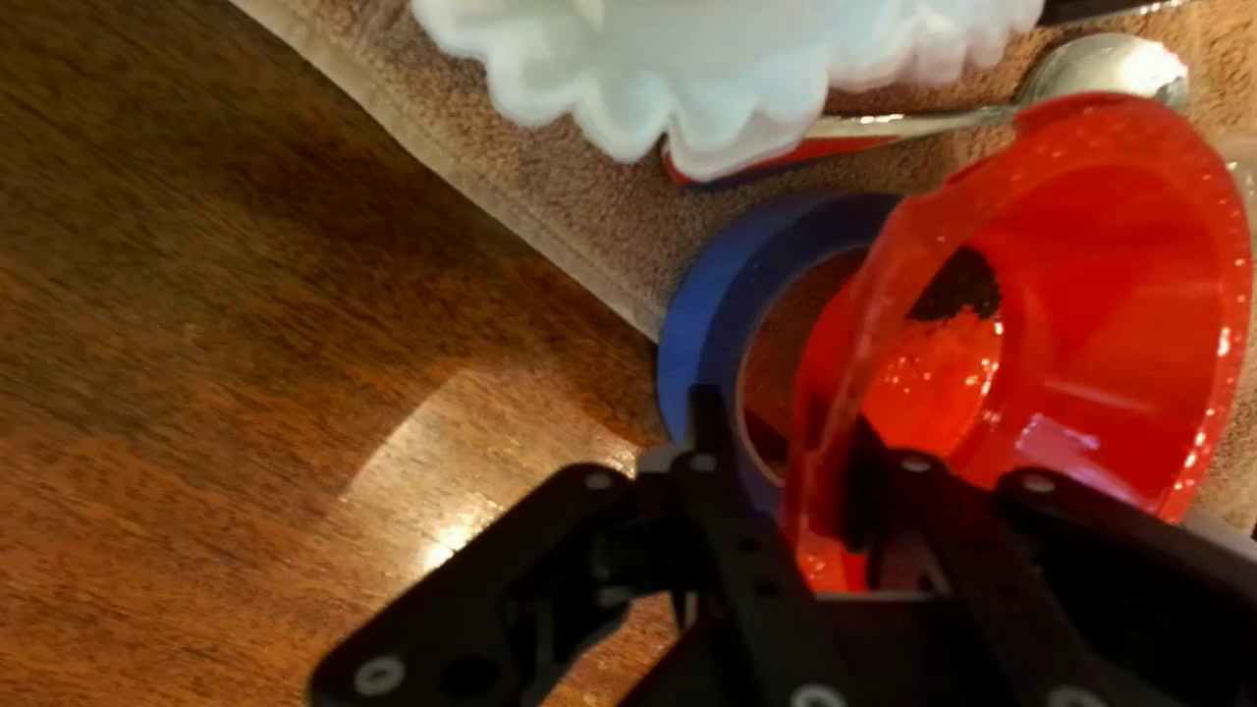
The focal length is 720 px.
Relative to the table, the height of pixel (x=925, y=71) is 3 inches.
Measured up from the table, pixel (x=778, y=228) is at 1 inch.
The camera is 8 inches above the table.
